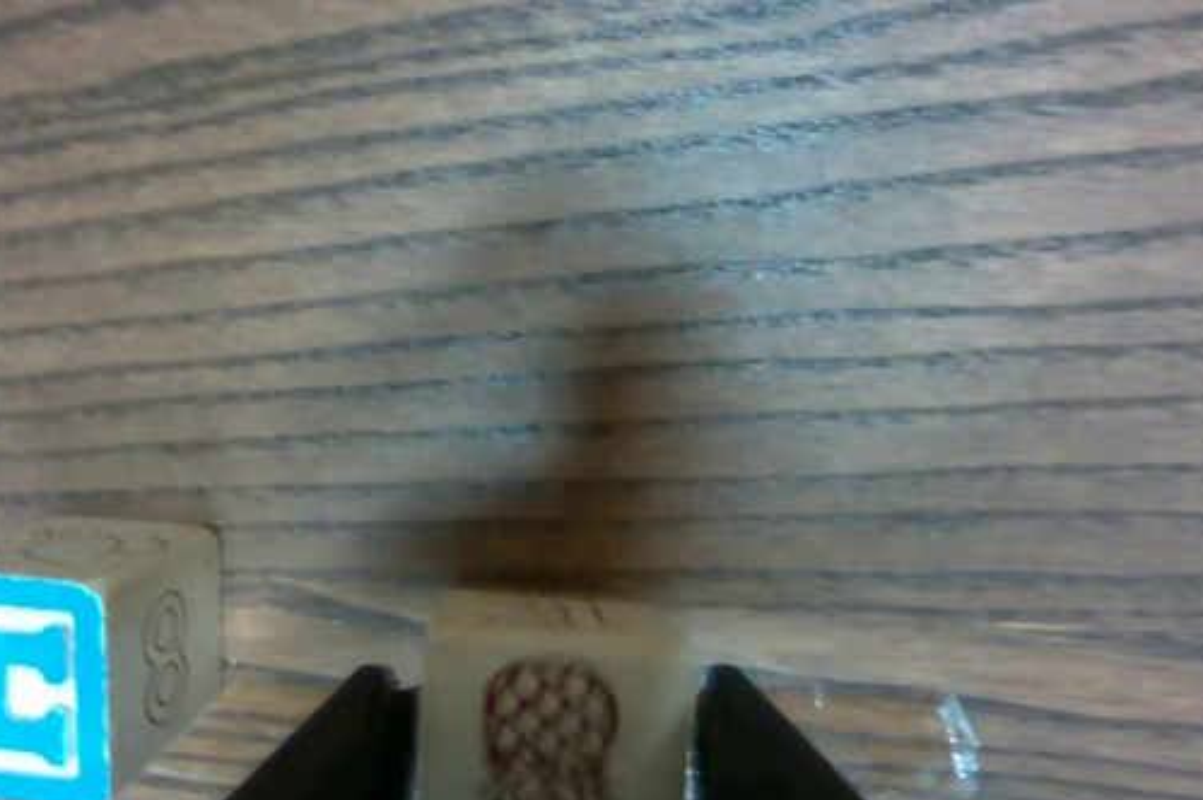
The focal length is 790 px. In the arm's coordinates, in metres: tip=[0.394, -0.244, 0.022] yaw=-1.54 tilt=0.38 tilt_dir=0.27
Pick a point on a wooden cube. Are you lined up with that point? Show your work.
Wooden cube: pixel (560, 675)
Spot straight below the gripper: (519, 712)
Error right in the image: about 0.005 m
Error up in the image: about 0.010 m
Image right, in the arm's axes = (cos(yaw), sin(yaw)) = (cos(-1.54), sin(-1.54)) = (0.031, -1.000)
Image up, in the arm's axes = (-sin(yaw), cos(yaw)) = (1.000, 0.031)
Move = error right * image right + error up * image up = 0.005 * (0.031, -1.000) + 0.010 * (1.000, 0.031) = (0.010, -0.005) m
New position = tip + move = (0.394, -0.244) + (0.010, -0.005) = (0.404, -0.249) m
Length of the move = sqrt(0.010^2 + (-0.005)^2) = 0.011 m
Lined up (within 0.02 m)? 0.011 < 0.02, so yes
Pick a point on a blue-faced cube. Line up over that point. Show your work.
Blue-faced cube: pixel (51, 625)
Spot straight below the gripper: (519, 712)
Error right in the image: about -0.059 m
Error up in the image: about 0.009 m
Image right, in the arm's axes = (cos(yaw), sin(yaw)) = (cos(-1.54), sin(-1.54)) = (0.031, -1.000)
Image up, in the arm's axes = (-sin(yaw), cos(yaw)) = (1.000, 0.031)
Move = error right * image right + error up * image up = -0.059 * (0.031, -1.000) + 0.009 * (1.000, 0.031) = (0.007, 0.059) m
New position = tip + move = (0.394, -0.244) + (0.007, 0.059) = (0.401, -0.185) m
Length of the move = sqrt(0.007^2 + 0.059^2) = 0.059 m
Lined up before the move (within 0.02 m)? 0.059 >= 0.02, so no
